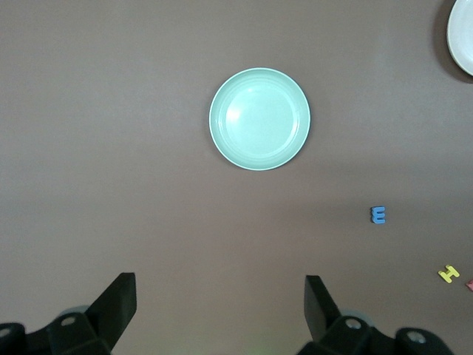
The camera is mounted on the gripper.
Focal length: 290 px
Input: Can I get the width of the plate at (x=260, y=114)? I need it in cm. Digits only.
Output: 20.0
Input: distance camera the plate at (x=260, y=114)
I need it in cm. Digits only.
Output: 58.6
